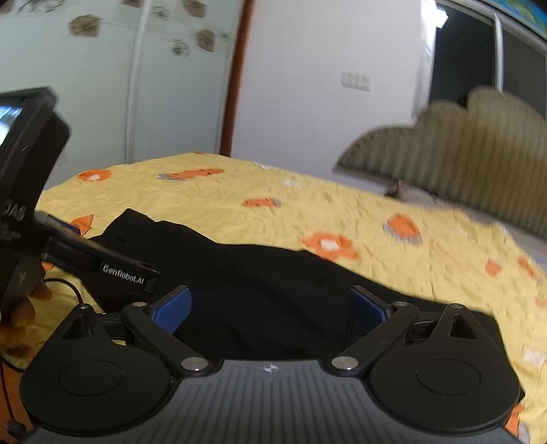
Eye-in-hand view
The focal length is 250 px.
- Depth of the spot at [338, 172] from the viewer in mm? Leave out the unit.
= 1519
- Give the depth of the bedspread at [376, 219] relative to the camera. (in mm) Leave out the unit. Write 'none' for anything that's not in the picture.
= 611
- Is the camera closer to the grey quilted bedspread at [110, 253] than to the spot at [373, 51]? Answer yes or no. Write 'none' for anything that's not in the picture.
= none
